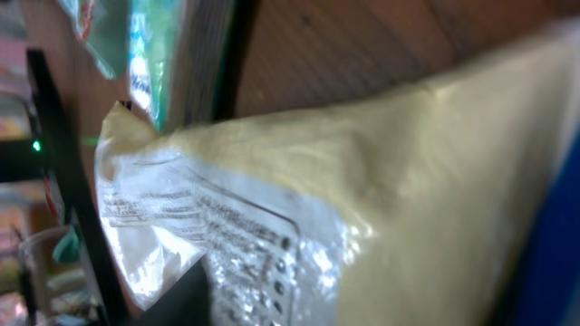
Report the depth difference of the surface at column 50, row 73 with respect to the surface at column 489, row 245. Answer in a sentence. Answer: With the surface at column 489, row 245 set to zero depth, the surface at column 50, row 73 sits at 15.4 inches.
Distance of the surface at column 211, row 271 from camera < 6.1 inches? Answer yes or no. Answer: Yes.
the depth at the surface at column 370, row 247? Answer in a sentence. Answer: Looking through the camera, the surface at column 370, row 247 is about 2.6 inches away.
Depth estimate for the surface at column 412, row 219, please. Answer in a sentence. Answer: The distance between the camera and the surface at column 412, row 219 comes out to 2.6 inches.
please estimate depth for the surface at column 505, row 16
Answer in a sentence. Answer: The estimated depth of the surface at column 505, row 16 from the camera is 2.6 inches.
